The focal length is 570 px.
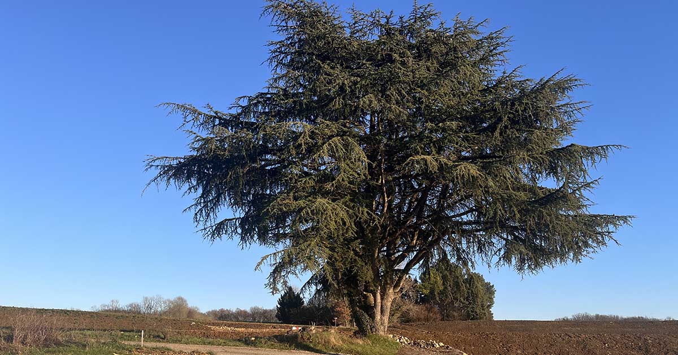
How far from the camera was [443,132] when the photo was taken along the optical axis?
17.7m

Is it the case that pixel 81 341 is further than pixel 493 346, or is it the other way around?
pixel 493 346

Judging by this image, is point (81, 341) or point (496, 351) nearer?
point (81, 341)

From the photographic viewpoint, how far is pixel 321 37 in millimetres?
19750

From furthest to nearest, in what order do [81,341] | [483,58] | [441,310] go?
1. [441,310]
2. [483,58]
3. [81,341]

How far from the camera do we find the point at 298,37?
66.9 ft

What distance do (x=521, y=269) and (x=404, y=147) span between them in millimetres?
5591

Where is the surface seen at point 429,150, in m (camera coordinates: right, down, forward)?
(2.83, -0.86, 18.08)

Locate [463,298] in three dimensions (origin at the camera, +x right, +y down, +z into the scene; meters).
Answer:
(4.89, 4.78, 22.69)

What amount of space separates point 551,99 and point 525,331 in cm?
1052

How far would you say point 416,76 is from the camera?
61.2ft

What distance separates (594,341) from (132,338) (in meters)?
16.6

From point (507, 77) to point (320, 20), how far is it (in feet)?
22.3

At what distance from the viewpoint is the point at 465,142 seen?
17922 mm

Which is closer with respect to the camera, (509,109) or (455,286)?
(509,109)

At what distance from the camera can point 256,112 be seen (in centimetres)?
2012

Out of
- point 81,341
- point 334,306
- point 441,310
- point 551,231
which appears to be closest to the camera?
point 81,341

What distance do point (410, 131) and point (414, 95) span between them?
1.22 m

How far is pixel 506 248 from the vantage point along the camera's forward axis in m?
18.5

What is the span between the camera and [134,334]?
18.5 m

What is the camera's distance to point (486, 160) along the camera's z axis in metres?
17.7

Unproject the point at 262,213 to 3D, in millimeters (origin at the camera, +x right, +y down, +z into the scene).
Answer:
(-2210, 1036, 16594)

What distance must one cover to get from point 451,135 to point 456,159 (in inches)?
32.0
